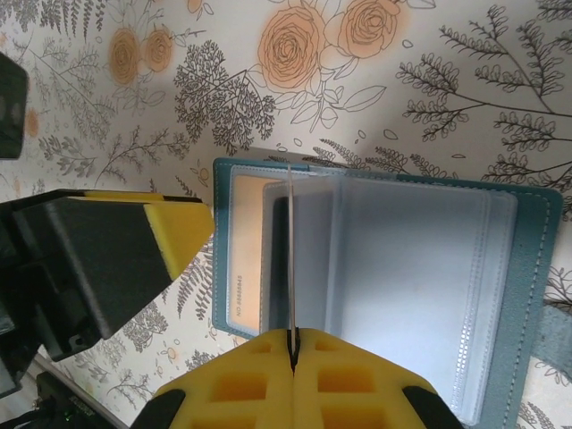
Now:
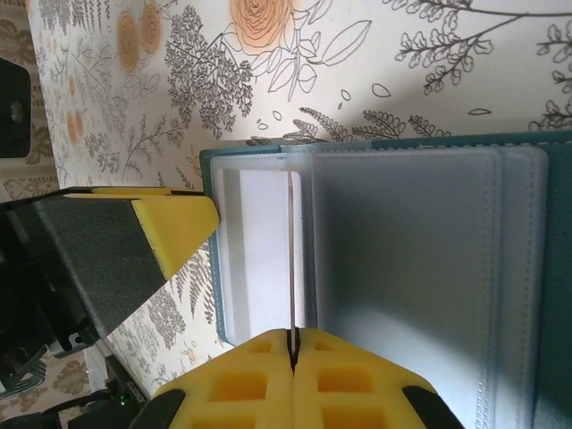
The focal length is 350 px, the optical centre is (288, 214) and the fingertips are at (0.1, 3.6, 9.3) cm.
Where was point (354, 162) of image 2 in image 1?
[378, 187]
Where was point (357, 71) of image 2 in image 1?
[372, 119]
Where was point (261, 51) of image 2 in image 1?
[286, 91]
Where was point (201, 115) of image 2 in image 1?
[214, 133]
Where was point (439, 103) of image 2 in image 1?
[432, 148]
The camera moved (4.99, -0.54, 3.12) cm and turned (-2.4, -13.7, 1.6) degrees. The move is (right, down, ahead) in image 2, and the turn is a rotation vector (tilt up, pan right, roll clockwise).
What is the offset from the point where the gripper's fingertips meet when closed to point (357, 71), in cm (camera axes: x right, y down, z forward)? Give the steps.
Same point in image 1: (372, 119)
Lens distortion: small
With the camera's turn undone = (372, 119) rotated by (2.4, 13.7, -1.6) degrees = (466, 90)
Disparity in x = 466 - 357 = 109 px
Pixels from centre = 466 - 288 = 178 px
Depth = (focal length * move right - pixels from centre * move ahead) / disparity = (350 * 4.99 - 178 * 3.12) / 109 = (1746.5 - 555.36) / 109 = 1191.14 / 109 = 10.9 cm
Right of the camera = (x - centre x) * depth / focal length = (357 - 288) * 10.9 / 350 = 2.1 cm
Down from the camera = (y - centre y) * depth / focal length = (71 - 214) * 10.9 / 350 = -4.5 cm
From the fingertips = (right, down, depth) - fingertips = (2.1, -4.5, 10.9) - (0.1, 3.6, 9.3) = (2.0, -8.1, 1.6) cm
If I closed now, would that point be between the fingertips? no
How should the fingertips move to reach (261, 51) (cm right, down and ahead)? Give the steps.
Same point in image 1: (286, 91)
Lens distortion: small
With the camera's turn undone = (286, 91) rotated by (2.4, 13.7, -1.6) degrees = (368, 70)
Disparity in x = 368 - 261 = 107 px
Pixels from centre = 368 - 288 = 80 px
Depth = (focal length * move right - pixels from centre * move ahead) / disparity = (350 * 4.99 - 80 * 3.12) / 107 = (1746.5 - 249.6) / 107 = 1496.9 / 107 = 14.0 cm
Right of the camera = (x - centre x) * depth / focal length = (261 - 288) * 14.0 / 350 = -1.1 cm
Down from the camera = (y - centre y) * depth / focal length = (51 - 214) * 14.0 / 350 = -6.5 cm
From the fingertips = (right, down, depth) - fingertips = (-1.1, -6.5, 14.0) - (0.1, 3.6, 9.3) = (-1.2, -10.1, 4.7) cm
If I closed now, would that point be between the fingertips? no
